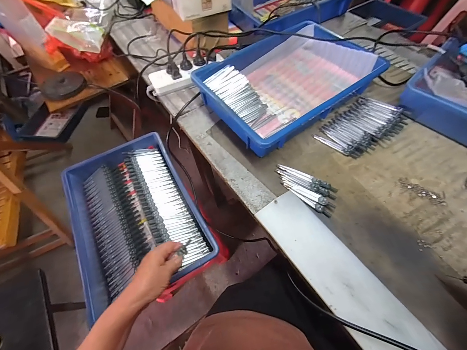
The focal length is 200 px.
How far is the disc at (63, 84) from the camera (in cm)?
75.1
